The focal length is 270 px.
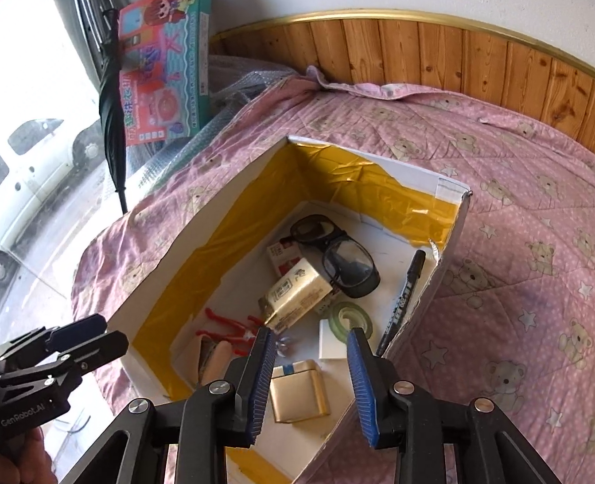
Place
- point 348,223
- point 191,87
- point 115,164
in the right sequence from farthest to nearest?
point 191,87 > point 115,164 > point 348,223

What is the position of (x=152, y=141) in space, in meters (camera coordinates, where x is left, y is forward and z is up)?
(0.425, 0.683, 0.302)

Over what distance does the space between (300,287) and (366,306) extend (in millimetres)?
83

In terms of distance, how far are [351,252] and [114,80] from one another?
2.496 ft

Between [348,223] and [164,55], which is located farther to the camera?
[164,55]

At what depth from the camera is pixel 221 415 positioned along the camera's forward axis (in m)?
0.07

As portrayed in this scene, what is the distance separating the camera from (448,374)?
0.726 ft

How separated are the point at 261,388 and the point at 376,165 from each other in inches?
9.65

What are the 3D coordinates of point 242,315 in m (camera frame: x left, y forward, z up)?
(0.068, 0.321, -0.089)

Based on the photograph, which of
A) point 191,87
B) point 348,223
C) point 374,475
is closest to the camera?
point 374,475

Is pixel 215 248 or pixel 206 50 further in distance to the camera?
pixel 206 50

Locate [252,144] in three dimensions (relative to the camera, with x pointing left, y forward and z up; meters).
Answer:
(0.096, 0.552, 0.208)

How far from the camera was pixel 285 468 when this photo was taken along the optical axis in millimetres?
201

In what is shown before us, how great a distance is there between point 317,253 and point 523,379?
29.4 centimetres

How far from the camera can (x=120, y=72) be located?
1.870ft

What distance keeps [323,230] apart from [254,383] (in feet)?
0.91

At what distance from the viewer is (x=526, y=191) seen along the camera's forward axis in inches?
12.80

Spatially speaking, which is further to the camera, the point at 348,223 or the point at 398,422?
the point at 348,223

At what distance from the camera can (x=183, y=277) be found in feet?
0.93

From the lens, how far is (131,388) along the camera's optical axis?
28.8cm

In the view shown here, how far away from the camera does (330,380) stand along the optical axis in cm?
25.0

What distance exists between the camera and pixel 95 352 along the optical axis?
0.13m

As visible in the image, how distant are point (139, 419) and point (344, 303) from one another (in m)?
0.24
